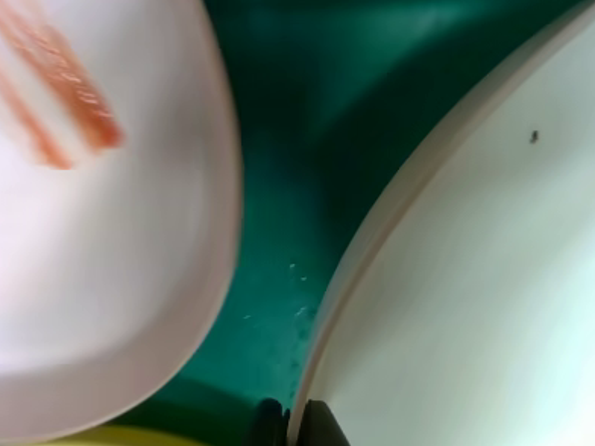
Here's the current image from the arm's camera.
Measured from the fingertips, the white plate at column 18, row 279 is 10.4 cm away.
